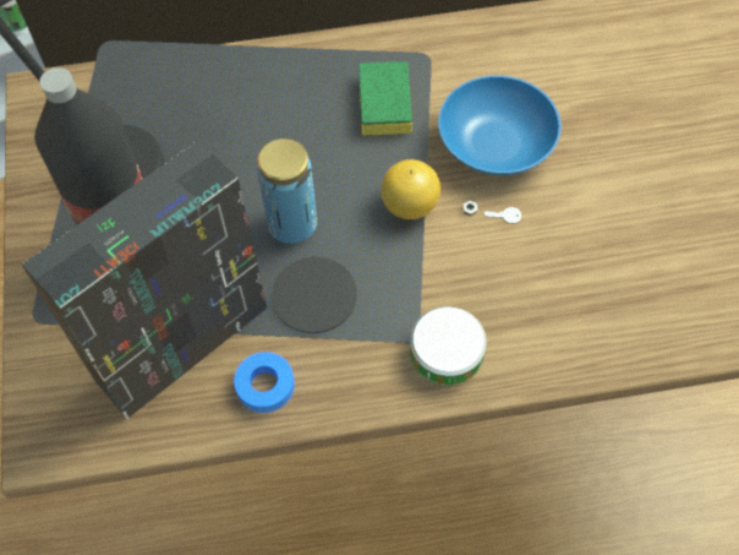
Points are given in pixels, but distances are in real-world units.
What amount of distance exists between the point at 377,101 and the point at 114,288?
0.503m

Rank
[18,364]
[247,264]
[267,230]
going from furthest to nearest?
[267,230], [18,364], [247,264]

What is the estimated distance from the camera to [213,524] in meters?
2.019

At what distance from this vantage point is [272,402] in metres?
1.109

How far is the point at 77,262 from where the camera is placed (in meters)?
0.911

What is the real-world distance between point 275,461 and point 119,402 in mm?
1034

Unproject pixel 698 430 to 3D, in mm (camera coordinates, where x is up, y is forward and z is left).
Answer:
(-318, 2102, -684)

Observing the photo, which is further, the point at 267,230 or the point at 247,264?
the point at 267,230

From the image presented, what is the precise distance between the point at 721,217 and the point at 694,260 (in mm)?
74

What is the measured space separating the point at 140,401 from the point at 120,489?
1.022 meters

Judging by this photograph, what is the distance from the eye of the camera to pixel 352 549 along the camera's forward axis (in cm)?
199.2

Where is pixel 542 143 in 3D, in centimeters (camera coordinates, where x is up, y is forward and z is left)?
(16.9, 127.7, -21.9)

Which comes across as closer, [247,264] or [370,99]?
[247,264]

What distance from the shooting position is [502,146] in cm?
129.2

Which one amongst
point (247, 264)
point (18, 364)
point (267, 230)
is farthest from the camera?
point (267, 230)

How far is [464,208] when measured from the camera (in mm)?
1241

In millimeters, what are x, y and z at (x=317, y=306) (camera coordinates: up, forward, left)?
(-34, 1182, 61)

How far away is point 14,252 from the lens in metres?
1.230

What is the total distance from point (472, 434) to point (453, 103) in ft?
3.236

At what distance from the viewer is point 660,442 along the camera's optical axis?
82.28 inches

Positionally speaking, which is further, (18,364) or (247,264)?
(18,364)

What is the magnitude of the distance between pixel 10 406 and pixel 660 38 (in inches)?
37.86

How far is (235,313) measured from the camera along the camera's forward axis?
3.725 feet
